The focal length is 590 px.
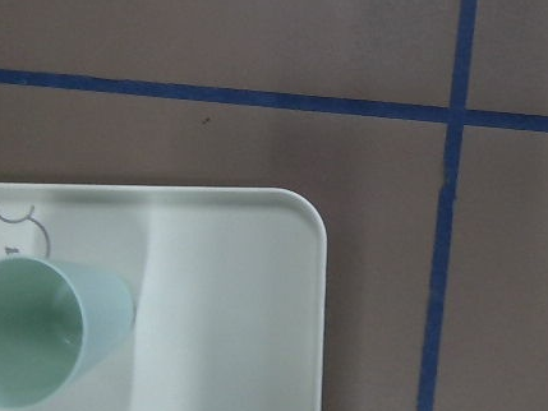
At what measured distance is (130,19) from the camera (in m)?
0.40

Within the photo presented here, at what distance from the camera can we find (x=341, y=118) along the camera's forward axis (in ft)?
1.22

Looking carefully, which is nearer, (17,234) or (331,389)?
(331,389)

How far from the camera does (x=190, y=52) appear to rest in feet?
1.29

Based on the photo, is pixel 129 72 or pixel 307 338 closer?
pixel 307 338

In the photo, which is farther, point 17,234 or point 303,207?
point 17,234

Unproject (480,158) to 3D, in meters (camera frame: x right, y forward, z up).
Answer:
(0.128, 0.356, 0.029)

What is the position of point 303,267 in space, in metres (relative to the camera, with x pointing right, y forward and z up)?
(0.019, 0.370, -0.039)

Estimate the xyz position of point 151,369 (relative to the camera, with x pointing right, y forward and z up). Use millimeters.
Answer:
(-77, 385, -103)

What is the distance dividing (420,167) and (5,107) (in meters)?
0.28

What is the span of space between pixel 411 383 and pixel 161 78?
0.25 meters

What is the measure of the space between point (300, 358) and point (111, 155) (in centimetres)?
17.9

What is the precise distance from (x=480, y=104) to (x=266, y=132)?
0.449 ft

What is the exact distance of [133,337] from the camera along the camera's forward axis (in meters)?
0.39

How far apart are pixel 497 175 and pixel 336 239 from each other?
10.7cm

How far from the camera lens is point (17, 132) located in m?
0.41

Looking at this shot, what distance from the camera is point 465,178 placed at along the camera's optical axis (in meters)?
0.36

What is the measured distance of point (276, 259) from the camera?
14.70 inches

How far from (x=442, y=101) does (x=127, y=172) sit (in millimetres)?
209

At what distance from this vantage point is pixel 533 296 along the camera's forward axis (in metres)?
0.35

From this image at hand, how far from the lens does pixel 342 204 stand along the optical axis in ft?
1.21
